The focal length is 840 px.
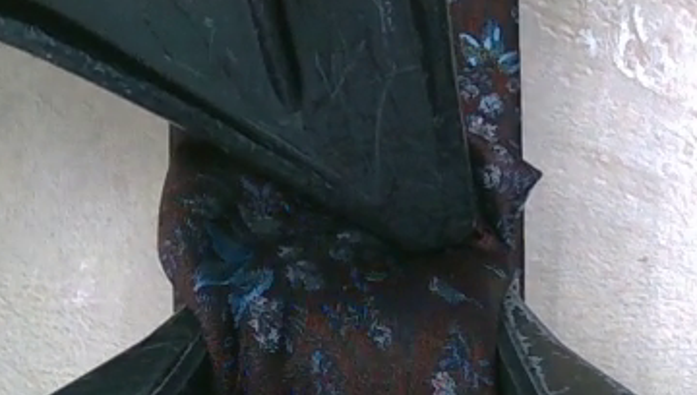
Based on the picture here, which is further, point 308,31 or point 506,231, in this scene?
point 506,231

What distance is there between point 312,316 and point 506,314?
2.8cm

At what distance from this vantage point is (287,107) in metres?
0.112

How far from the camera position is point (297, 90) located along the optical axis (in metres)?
0.110

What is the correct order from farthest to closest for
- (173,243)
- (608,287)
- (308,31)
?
(608,287) → (173,243) → (308,31)

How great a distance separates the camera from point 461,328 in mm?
116

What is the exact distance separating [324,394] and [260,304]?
0.050ft

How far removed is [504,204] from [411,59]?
39 mm

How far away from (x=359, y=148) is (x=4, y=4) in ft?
0.156

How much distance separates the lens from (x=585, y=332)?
161 millimetres

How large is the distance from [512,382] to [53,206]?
0.353 feet

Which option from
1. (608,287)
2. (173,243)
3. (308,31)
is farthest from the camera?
(608,287)

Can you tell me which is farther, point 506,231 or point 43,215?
point 43,215

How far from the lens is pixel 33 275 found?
169 mm

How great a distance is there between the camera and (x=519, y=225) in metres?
0.154

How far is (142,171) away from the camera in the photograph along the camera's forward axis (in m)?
0.170

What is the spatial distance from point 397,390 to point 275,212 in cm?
3.3

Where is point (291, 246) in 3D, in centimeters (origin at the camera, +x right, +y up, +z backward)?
(-0.8, -0.7, -12.5)

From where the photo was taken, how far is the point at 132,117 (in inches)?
6.75

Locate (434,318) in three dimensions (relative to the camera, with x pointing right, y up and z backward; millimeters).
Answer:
(12, -17, -117)

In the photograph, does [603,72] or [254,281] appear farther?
[603,72]

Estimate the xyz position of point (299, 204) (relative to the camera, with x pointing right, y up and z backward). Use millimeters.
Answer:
(-7, -1, -129)

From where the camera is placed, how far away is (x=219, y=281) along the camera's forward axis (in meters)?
0.122
